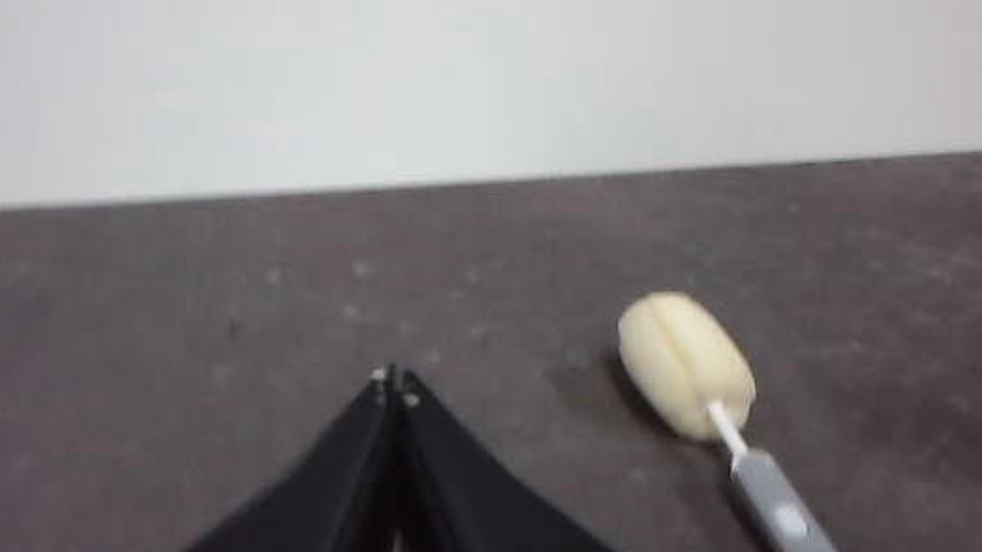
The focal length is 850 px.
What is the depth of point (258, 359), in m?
0.50
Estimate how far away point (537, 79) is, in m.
0.78
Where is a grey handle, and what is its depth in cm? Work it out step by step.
Pixel: (776, 504)
Opposite edges: (760, 531), (802, 502)
Apparent size = sqrt((802 - 760)^2 + (531 - 502)^2) = 51 px
Real size: about 2.1 cm
Distance = focal length * real size / apparent size = 850 * 2.1 / 51 = 35.0 cm
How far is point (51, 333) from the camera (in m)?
0.53
